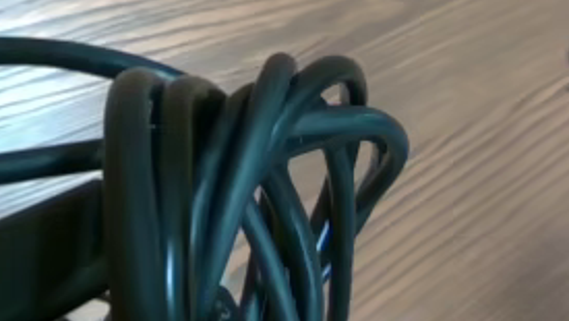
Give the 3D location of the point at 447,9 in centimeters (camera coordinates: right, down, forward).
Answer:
(11.7, -11.1, 50.0)

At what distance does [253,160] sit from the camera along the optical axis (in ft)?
0.29

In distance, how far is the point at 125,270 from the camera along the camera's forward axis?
0.07 meters

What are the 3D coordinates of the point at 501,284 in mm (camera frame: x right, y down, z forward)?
(144, 82, 491)

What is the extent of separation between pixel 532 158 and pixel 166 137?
0.48m

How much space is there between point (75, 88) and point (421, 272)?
0.25 m

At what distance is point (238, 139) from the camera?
0.295ft

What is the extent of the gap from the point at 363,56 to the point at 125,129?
0.39 m

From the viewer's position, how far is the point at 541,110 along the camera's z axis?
0.53 m

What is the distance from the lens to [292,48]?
1.427 feet

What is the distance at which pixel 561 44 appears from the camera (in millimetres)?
549

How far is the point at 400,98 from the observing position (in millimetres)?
470

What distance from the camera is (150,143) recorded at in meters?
0.08

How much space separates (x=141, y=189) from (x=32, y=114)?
11.94 inches

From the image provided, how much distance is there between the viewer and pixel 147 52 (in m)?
0.39

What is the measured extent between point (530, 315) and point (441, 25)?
0.681 ft

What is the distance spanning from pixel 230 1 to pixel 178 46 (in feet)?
0.16

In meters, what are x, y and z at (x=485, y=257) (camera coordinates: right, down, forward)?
(0.133, 0.064, 0.487)
